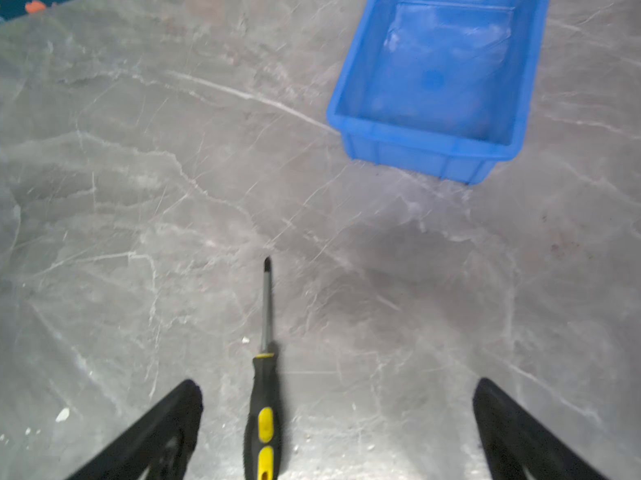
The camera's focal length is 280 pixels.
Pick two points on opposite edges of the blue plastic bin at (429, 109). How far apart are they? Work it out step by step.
Actual span ≈ 13.1 cm
Opposite edges: (344, 62), (531, 96)
Apparent span = √((531 - 344)² + (96 - 62)²) = 190 px
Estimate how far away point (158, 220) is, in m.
0.27
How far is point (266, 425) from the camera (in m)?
0.19
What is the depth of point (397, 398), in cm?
19.5
